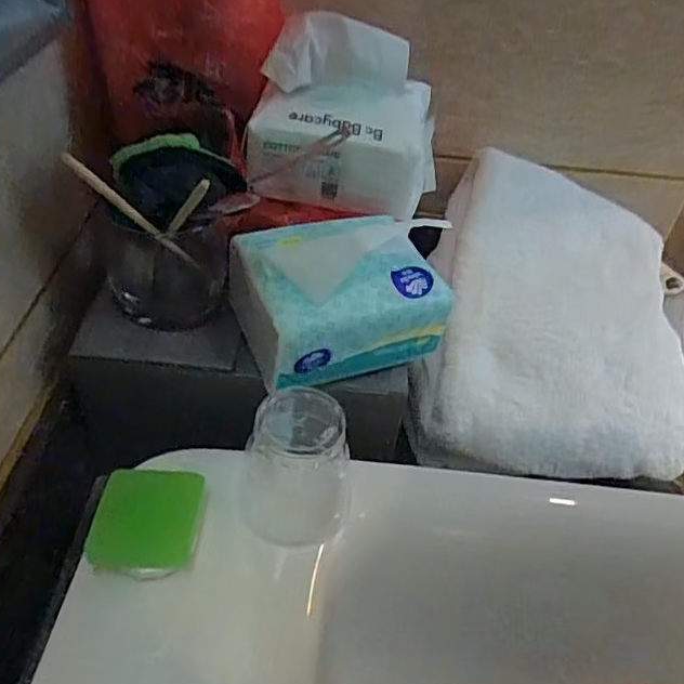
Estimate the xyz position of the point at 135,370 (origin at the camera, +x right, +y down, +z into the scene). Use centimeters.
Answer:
(-13.5, 1.9, 40.5)

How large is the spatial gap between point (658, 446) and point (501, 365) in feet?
0.487

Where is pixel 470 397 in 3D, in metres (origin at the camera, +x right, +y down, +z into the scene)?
(0.096, 0.041, 0.454)

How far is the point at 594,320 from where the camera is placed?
0.493 meters

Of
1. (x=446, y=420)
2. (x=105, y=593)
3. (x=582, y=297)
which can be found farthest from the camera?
(x=582, y=297)

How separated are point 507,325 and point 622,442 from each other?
128 mm

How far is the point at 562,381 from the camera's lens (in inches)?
18.34

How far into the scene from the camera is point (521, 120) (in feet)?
1.835

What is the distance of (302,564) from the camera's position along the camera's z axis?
1.154ft

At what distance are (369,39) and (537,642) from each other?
41.6 cm

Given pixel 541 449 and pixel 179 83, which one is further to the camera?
pixel 541 449

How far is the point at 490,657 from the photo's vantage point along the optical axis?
39.6cm

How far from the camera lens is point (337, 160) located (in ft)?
1.373

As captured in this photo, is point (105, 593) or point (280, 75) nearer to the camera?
point (105, 593)

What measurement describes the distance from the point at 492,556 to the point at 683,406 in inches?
8.69

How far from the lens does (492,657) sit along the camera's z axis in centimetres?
39.6

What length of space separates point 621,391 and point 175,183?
0.367 m

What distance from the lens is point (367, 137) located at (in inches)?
16.35

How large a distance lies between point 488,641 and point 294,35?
1.366 ft

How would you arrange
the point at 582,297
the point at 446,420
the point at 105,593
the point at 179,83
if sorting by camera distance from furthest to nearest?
the point at 582,297, the point at 446,420, the point at 179,83, the point at 105,593

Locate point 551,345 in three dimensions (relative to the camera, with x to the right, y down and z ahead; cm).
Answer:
(16.4, 0.3, 47.3)

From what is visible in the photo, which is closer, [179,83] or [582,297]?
[179,83]

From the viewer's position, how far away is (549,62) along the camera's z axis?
0.529 metres
